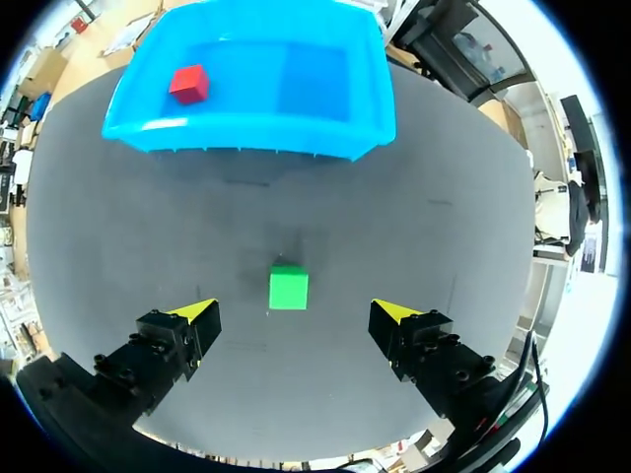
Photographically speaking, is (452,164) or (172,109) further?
(452,164)

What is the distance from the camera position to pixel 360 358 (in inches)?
7.72

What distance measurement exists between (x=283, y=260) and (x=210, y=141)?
0.395 ft

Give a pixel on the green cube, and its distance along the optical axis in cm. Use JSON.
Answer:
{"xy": [289, 289], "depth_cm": 15.4}

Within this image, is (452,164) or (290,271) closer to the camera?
(290,271)

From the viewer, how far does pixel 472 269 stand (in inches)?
8.36

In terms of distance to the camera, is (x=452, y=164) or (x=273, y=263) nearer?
(x=273, y=263)

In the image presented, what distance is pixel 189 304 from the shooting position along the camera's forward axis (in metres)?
0.171

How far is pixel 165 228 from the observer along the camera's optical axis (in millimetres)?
166

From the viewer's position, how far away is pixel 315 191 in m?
0.182

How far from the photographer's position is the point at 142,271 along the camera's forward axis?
0.164 m

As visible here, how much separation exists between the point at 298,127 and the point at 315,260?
0.374 ft

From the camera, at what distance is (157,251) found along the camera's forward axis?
0.543ft

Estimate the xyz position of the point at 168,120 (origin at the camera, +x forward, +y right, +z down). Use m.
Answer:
(0.099, -0.087, -0.071)

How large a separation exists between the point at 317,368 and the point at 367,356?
5.7 cm

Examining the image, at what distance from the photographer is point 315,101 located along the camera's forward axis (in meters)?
0.176

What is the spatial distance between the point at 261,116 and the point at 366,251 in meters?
0.146

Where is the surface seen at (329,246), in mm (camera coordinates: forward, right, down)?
(186, 23, 15)
